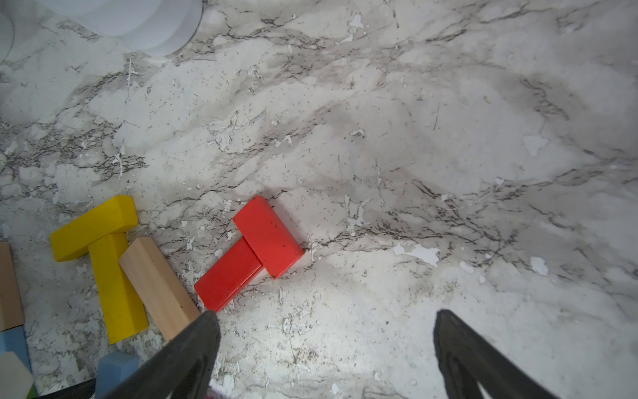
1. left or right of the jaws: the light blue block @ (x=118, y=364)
left
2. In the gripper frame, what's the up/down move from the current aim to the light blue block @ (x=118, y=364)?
13 centimetres down
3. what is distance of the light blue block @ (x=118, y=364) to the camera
about 20 centimetres
